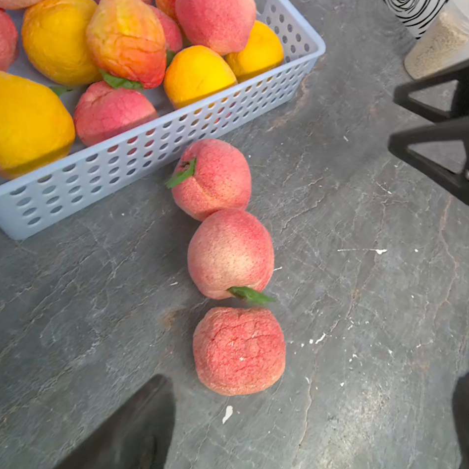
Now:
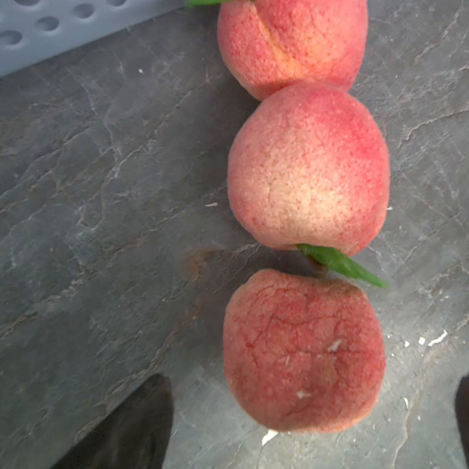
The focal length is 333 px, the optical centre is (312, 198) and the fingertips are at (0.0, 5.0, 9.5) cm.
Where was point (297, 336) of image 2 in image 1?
[235, 332]
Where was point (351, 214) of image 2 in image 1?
[253, 264]
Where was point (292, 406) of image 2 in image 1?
[238, 366]
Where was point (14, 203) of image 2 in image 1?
[51, 303]
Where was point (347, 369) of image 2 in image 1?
[263, 343]
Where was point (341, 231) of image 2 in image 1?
[250, 273]
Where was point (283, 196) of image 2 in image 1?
[221, 262]
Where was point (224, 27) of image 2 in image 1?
[177, 188]
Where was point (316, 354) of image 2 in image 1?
[246, 339]
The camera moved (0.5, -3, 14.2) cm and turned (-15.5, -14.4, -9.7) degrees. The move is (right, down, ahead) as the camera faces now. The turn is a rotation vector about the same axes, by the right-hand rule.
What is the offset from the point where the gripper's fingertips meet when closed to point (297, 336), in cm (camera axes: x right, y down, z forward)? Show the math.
Match in image 1: (235, 332)
Lens distortion: small
Corrected for the turn = (235, 332) rotated by (15.5, 14.4, 9.7) degrees = (310, 227)
Disparity in y = 227 - 336 = -109 px
Pixels from centre = 227 - 198 = 29 px
Depth = (focal length * move down - pixels from centre * move ahead) / disparity = (333 * (-3) - 29 * 14.2) / (-109) = (-999 - 411.8) / (-109) = -1410.8 / (-109) = 12.9 cm
Right of the camera ~ -0.6 cm
Down from the camera ~ 5.0 cm
Offset = (right, down, depth) - fingertips = (-0.6, 5.0, 12.9) - (0.0, 5.0, 9.5) = (-0.6, 0.0, 3.4) cm
Would the fingertips close on that exact spot? no
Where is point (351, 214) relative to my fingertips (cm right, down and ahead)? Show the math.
Match in image 1: (253, 264)
Lens distortion: small, but non-square pixels can throw off triangulation
Depth ~ 11.3 cm
Right of the camera = (x - centre x) * depth / focal length = (351 - 312) * 11.3 / 333 = 1.3 cm
Down from the camera = (y - centre y) * depth / focal length = (214 - 198) * 11.3 / 333 = 0.5 cm
Offset = (right, down, depth) - fingertips = (1.3, 0.5, 11.3) - (0.0, 5.0, 9.5) = (1.3, -4.5, 1.8) cm
Would the fingertips close on that exact spot? no
